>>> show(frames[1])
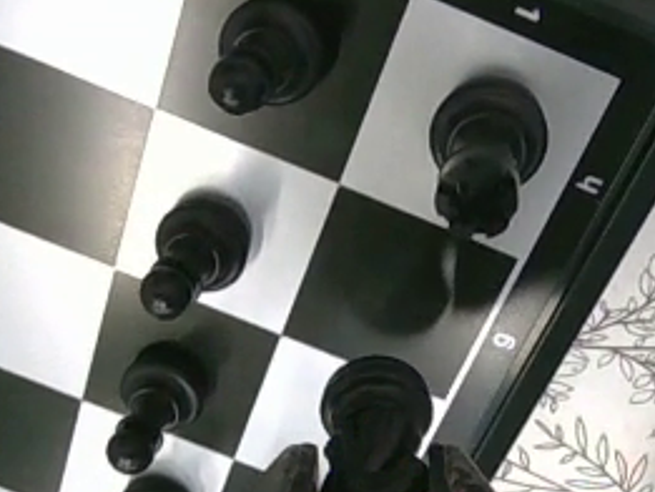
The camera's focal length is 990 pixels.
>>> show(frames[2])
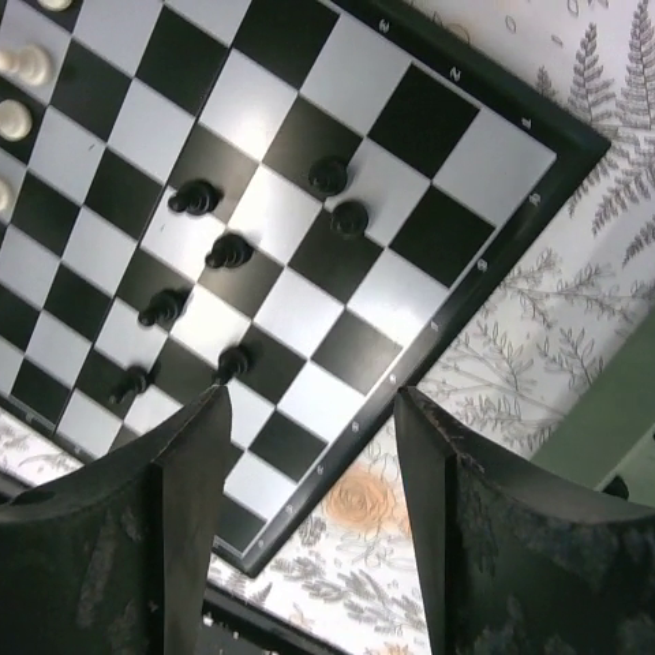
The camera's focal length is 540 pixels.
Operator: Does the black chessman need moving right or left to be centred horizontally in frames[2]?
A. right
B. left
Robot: A. right
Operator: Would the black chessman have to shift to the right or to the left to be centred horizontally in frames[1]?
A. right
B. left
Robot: B. left
